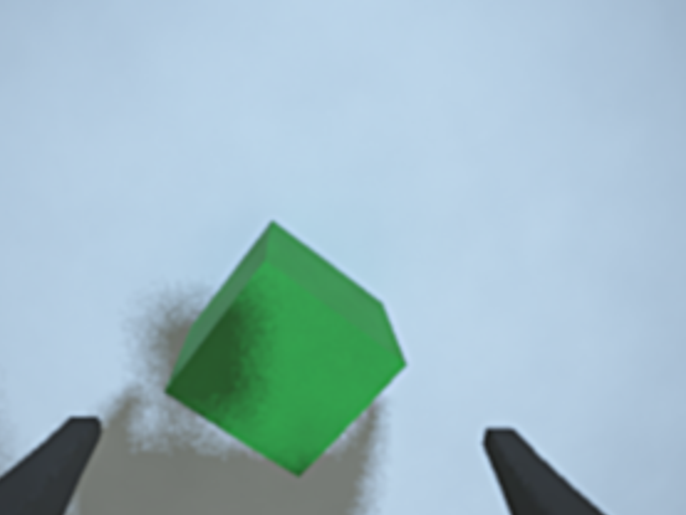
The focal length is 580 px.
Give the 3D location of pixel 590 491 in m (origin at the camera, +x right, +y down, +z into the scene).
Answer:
(0.117, 0.104, 0.236)

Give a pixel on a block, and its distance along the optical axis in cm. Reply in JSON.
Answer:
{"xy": [286, 352], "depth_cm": 15.2}

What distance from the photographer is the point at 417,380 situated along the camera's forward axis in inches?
8.32

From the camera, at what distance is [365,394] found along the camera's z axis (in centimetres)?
15.7

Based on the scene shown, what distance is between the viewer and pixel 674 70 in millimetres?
185

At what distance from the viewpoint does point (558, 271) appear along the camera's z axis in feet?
0.67

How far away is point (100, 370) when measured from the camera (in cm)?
20.0

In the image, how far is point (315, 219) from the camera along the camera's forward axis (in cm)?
19.2

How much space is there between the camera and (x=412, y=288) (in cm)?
20.1

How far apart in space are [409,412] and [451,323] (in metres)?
0.04

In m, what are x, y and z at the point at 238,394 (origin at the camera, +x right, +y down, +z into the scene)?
(-0.029, 0.038, 0.154)

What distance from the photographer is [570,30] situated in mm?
180
